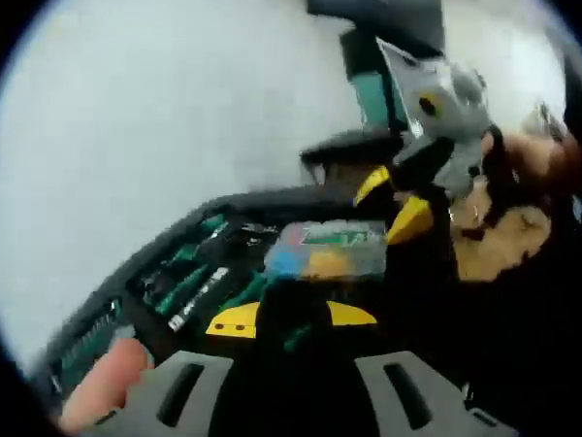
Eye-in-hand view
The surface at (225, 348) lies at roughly 64 mm from the camera.
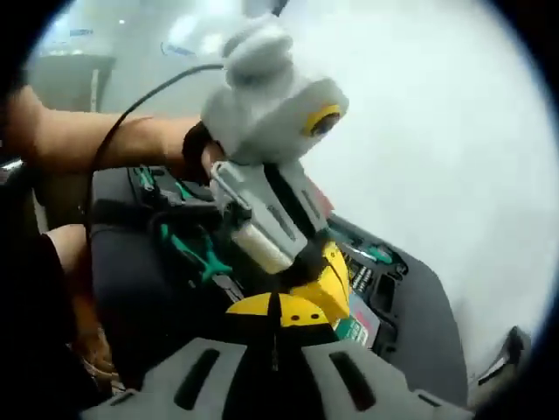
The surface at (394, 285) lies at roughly 214 mm from the camera.
